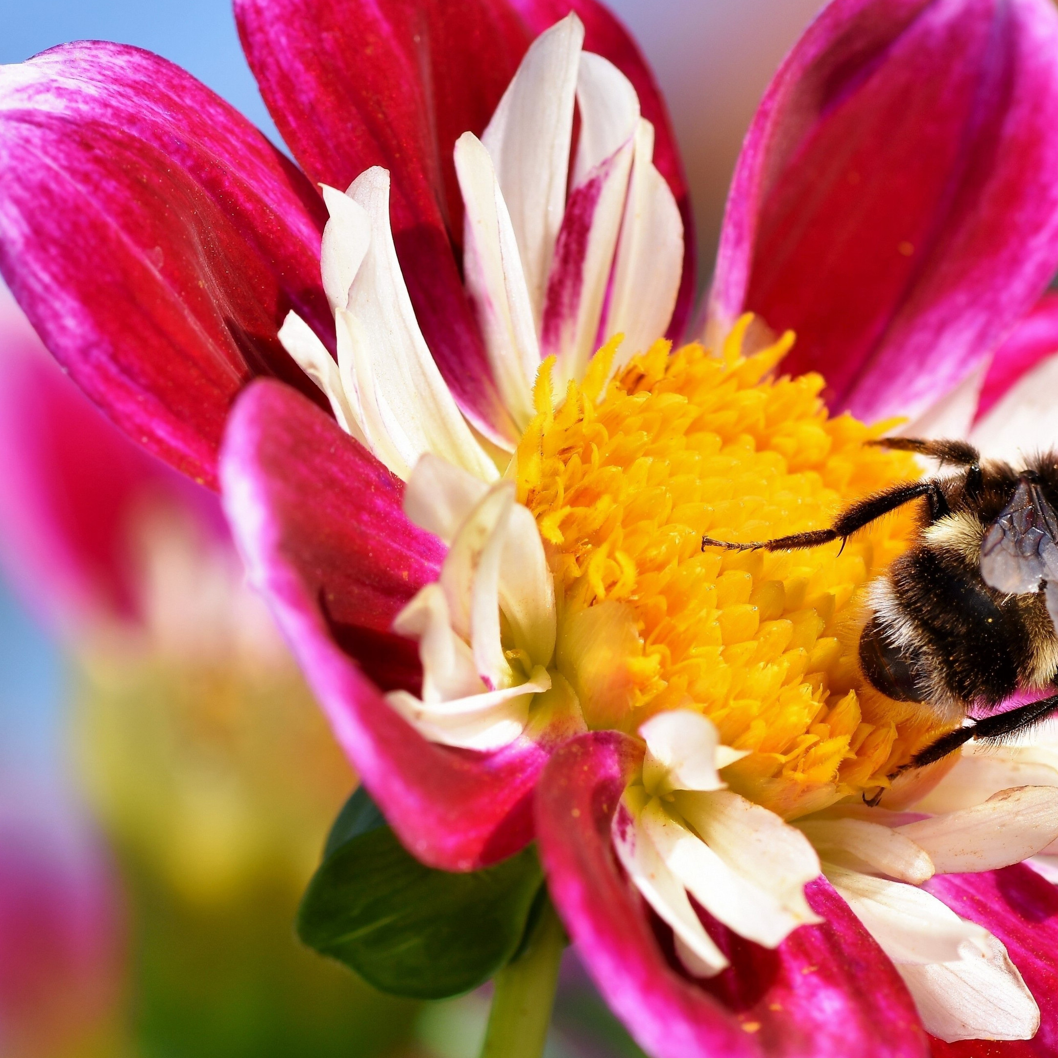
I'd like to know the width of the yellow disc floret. Best guess: 22 millimetres.
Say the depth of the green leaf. It's roughly 97 millimetres from the lens.
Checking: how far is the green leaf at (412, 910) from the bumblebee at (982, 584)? I get 32 millimetres.
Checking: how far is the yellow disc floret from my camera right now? I'd estimate 109 millimetres.
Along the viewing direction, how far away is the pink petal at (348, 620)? The depth is 97 millimetres.
